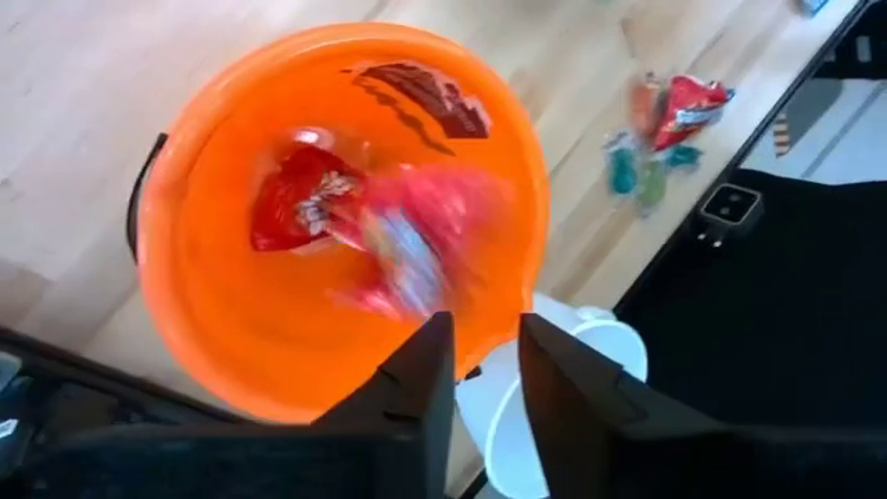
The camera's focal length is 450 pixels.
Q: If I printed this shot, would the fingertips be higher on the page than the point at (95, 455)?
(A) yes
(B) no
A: (A)
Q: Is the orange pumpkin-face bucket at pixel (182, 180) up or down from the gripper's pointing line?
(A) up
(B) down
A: (A)
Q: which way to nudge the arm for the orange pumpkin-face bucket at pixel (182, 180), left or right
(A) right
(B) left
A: (B)
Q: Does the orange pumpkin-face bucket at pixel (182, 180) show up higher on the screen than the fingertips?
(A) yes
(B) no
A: (A)
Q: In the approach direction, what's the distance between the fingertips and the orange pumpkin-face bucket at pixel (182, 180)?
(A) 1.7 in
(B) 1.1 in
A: (A)
